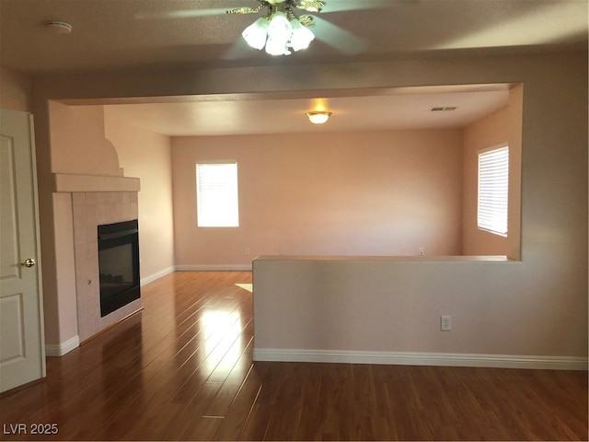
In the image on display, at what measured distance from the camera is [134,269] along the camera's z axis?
5.14 m

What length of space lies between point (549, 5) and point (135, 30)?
2486 mm

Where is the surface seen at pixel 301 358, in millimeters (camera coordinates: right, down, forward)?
(60, 1187, 3451)

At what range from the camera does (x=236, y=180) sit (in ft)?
24.7

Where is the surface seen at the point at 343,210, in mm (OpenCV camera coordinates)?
(898, -193, 7297)

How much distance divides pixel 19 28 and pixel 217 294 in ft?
13.3

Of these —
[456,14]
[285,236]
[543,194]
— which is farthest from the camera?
[285,236]

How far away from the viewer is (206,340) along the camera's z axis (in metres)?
3.97

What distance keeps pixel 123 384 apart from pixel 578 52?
432 centimetres

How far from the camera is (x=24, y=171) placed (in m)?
3.06

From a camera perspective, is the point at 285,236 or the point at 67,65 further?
the point at 285,236

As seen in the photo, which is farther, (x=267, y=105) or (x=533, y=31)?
(x=267, y=105)

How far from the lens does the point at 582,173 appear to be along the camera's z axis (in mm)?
3121

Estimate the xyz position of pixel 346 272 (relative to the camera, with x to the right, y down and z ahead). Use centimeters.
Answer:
(44, 43, 340)

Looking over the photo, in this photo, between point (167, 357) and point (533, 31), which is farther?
point (167, 357)

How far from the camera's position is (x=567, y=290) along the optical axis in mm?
3184

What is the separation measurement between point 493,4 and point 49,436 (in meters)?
3.63

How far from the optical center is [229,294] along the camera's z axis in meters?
5.79

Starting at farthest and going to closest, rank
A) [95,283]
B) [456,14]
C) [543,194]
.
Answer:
[95,283] > [543,194] > [456,14]

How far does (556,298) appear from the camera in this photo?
320cm

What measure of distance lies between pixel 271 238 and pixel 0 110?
199 inches

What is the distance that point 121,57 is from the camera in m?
3.05

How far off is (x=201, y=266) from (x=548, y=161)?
605 centimetres
